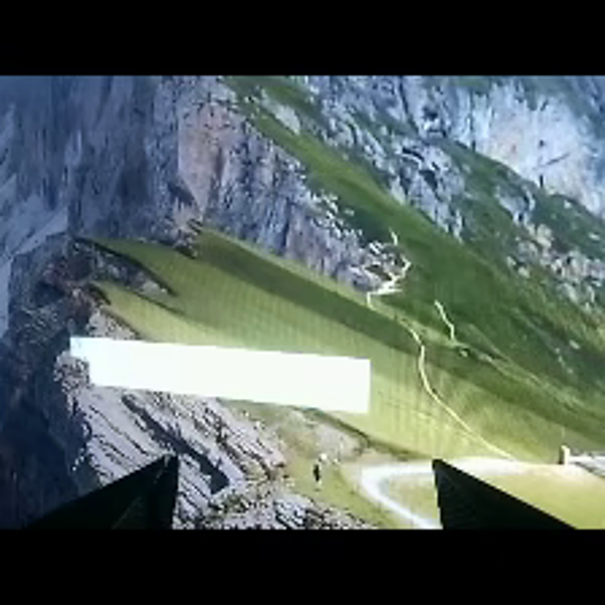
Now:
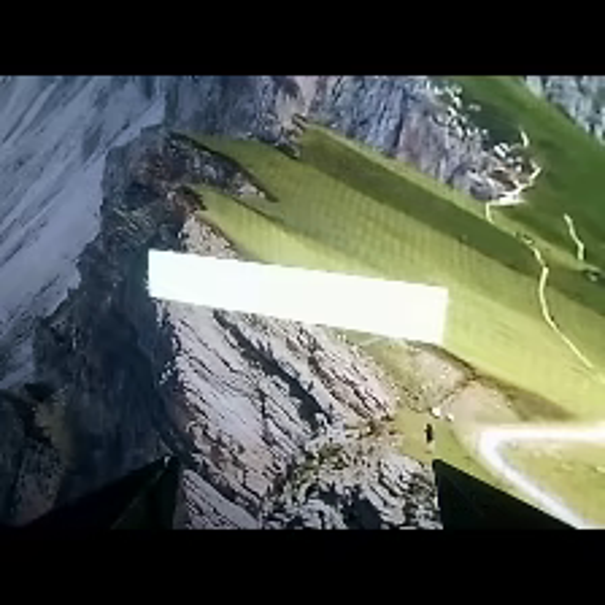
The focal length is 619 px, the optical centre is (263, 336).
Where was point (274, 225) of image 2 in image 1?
[176, 316]
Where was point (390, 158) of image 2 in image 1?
[279, 256]
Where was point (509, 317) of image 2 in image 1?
[393, 390]
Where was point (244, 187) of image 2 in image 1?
[146, 284]
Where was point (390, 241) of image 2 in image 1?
[283, 328]
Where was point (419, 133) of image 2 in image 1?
[304, 235]
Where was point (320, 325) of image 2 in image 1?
[227, 404]
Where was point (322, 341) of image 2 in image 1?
[227, 419]
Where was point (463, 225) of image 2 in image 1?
[347, 312]
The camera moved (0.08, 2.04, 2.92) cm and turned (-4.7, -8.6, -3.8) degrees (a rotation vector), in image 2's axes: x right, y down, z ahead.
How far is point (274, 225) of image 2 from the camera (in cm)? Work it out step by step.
Match in image 1: (176, 316)
Lens distortion: small
Without the rotation = (176, 316) rotated by (4.7, 8.6, 3.8) degrees = (272, 263)
Parallax in y = 263 − 225 = 38 px
Pixels from centre = 263 − 336 = -73 px
Depth = (focal length × move down − pixels from centre × move ahead) / parallax = (619 × 2.04 − (-73) × 2.92) / 38 = (1262.76 − (-213.16)) / 38 = 1475.92 / 38 = 38.8 cm
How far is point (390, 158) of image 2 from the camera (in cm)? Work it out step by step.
Match in image 1: (279, 256)
Lens distortion: small
Without the rotation = (279, 256) rotated by (4.7, 8.6, 3.8) degrees = (381, 206)
Parallax in y = 206 − 158 = 48 px
Pixels from centre = 206 − 336 = -130 px
Depth = (focal length × move down − pixels from centre × move ahead) / parallax = (619 × 2.04 − (-130) × 2.92) / 48 = (1262.76 − (-379.6)) / 48 = 1642.36 / 48 = 34.2 cm
